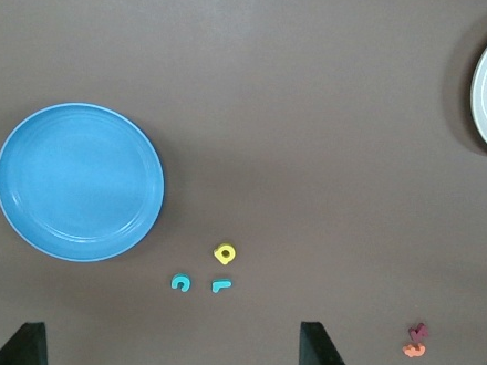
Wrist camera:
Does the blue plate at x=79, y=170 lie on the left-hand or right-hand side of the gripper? left
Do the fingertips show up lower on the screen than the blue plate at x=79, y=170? yes
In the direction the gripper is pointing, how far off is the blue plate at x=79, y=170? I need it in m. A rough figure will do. 0.37 m
